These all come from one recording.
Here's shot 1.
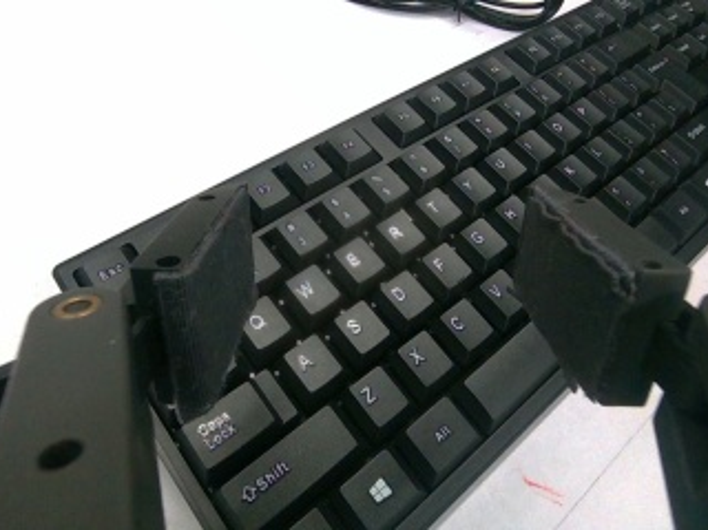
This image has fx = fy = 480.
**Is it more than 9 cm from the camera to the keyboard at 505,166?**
yes

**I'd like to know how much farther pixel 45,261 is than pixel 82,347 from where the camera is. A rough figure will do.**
10 cm

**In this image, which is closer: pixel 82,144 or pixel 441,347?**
pixel 441,347

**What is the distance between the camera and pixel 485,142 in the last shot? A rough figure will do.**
19 cm

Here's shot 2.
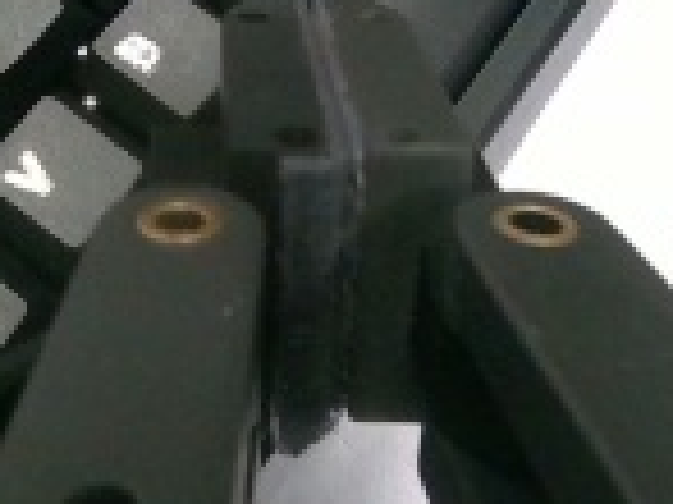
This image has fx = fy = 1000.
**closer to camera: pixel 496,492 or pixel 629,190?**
pixel 496,492

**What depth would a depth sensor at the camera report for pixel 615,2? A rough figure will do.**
14 cm

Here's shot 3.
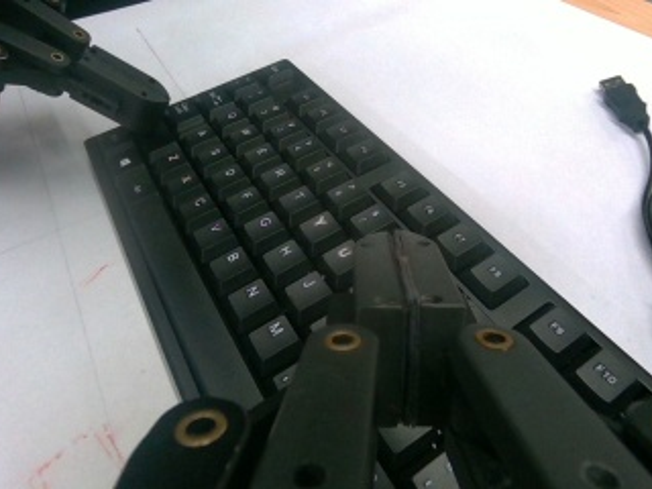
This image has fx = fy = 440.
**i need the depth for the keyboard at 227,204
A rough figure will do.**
20 cm

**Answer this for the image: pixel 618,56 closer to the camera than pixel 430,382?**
no

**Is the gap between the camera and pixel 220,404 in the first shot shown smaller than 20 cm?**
yes

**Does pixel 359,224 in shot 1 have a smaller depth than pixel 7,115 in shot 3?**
yes

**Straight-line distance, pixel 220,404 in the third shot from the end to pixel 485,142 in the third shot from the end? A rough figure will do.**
14 cm

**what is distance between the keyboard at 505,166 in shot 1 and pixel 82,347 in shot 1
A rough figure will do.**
16 cm

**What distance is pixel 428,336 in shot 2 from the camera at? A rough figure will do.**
8 cm

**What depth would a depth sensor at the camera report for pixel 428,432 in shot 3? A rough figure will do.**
13 cm

